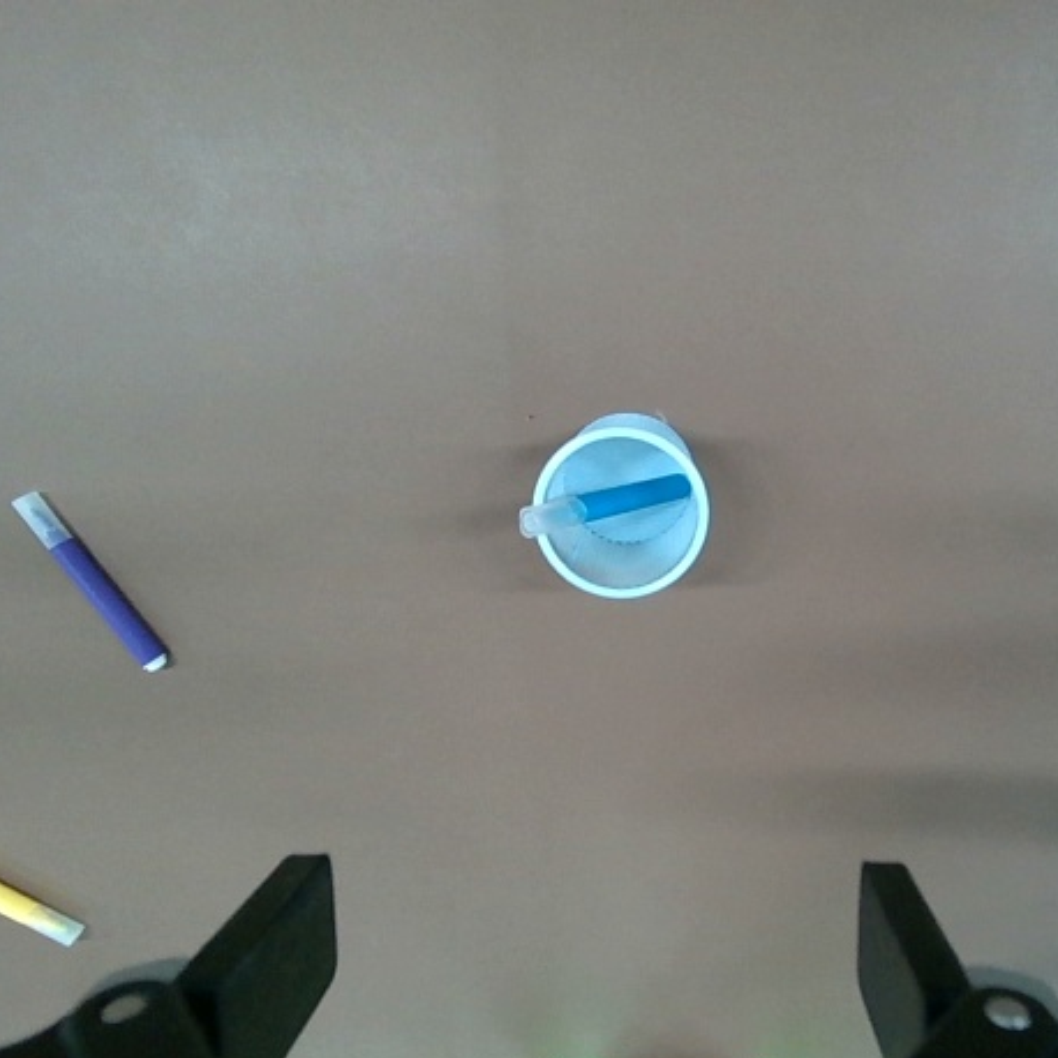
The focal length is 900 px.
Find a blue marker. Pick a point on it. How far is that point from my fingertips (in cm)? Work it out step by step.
Where the fingertips would meet: at (605, 883), depth ≈ 16.4 cm
Blue marker: at (35, 509), depth ≈ 55.1 cm
Forward = object depth − fingertip depth = 55.1 − 16.4 = 38.7 cm
Right of the fingertips ≈ -38.0 cm
Down from the fingertips ≈ -9.0 cm
Total distance = √(forward² + right² + down²) = √(38.7² + (-38.0)² + (-9.0)²) = 55.0 cm
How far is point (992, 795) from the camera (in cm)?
60.8
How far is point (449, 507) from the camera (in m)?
0.56
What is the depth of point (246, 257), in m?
0.52
